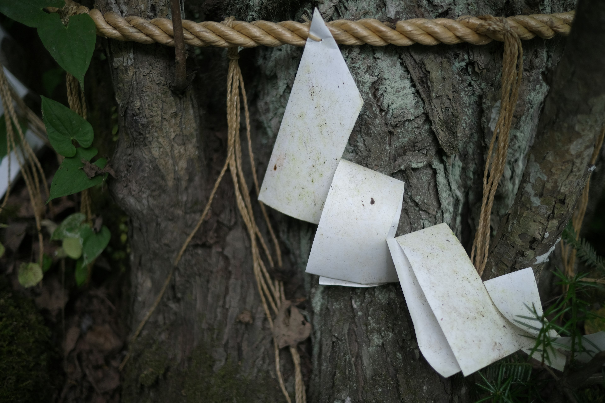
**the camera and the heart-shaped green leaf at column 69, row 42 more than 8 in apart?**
Yes

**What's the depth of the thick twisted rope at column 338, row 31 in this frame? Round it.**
13 in

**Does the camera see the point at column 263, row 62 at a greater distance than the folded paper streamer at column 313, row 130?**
Yes

